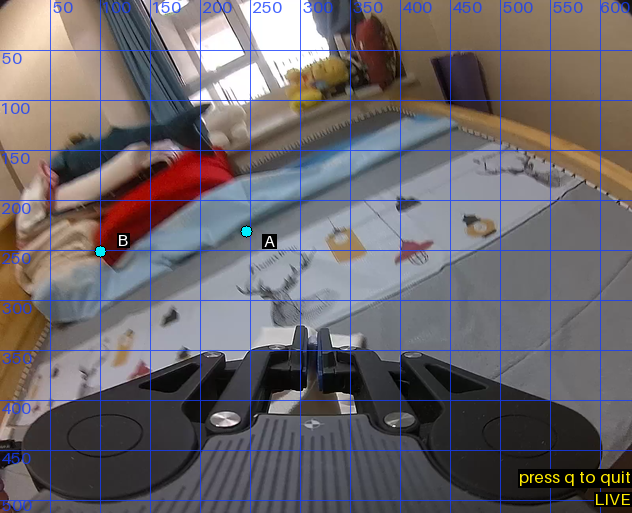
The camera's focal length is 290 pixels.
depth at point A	834 millimetres
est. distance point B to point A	608 millimetres
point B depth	900 millimetres
